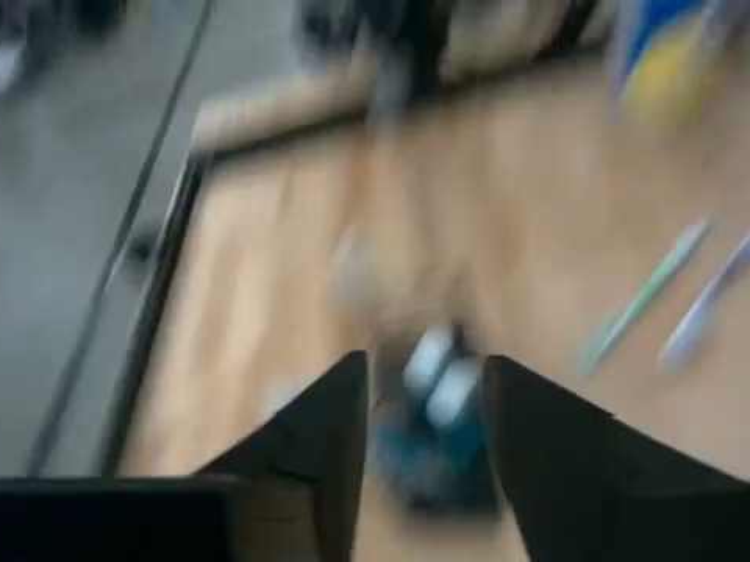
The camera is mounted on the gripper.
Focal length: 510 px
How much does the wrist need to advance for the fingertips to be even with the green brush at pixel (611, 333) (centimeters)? Approx. 30.3 cm.
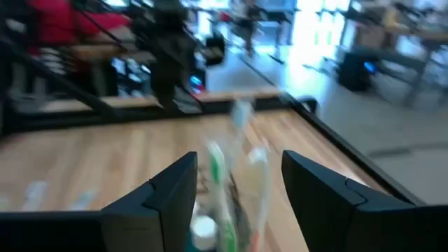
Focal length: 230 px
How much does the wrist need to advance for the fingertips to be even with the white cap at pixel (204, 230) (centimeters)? Approx. 6.7 cm.
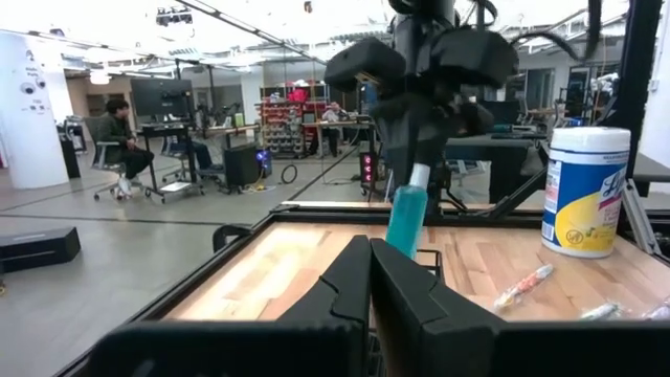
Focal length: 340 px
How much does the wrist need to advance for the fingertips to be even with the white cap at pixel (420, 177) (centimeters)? Approx. 19.3 cm.
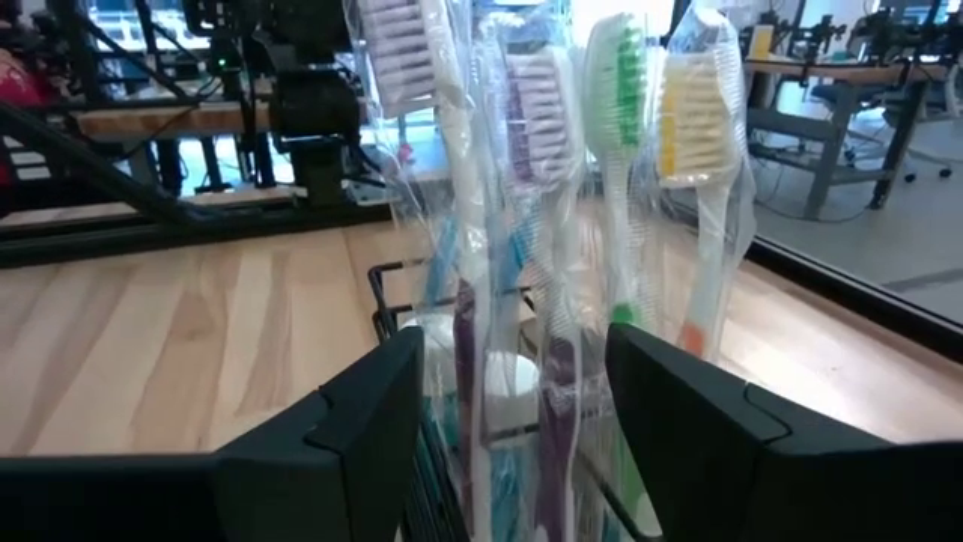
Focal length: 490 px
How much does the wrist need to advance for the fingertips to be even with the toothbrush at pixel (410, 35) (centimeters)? Approx. 2.0 cm.
